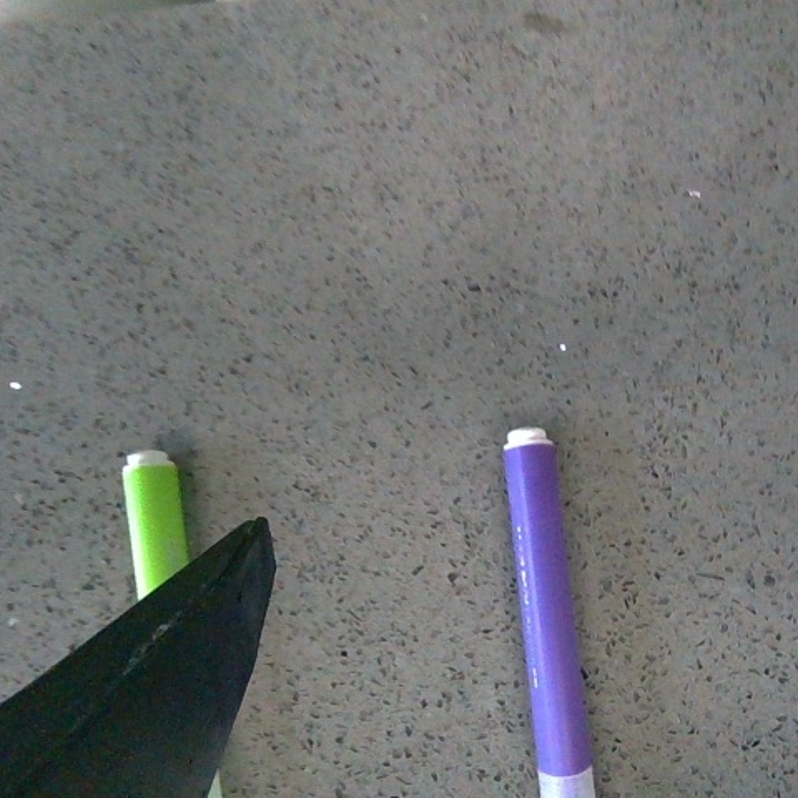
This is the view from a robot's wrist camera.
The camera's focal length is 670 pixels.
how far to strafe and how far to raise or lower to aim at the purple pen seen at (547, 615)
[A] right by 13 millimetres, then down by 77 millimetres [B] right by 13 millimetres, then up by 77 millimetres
A
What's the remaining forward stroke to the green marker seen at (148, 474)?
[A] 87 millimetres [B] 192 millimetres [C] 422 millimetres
A
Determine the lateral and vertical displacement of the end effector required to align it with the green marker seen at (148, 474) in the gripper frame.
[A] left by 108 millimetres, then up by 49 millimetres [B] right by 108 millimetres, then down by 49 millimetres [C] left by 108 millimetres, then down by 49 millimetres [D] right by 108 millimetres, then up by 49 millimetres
C
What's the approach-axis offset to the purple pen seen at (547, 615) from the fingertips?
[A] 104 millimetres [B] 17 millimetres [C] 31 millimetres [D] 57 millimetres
D
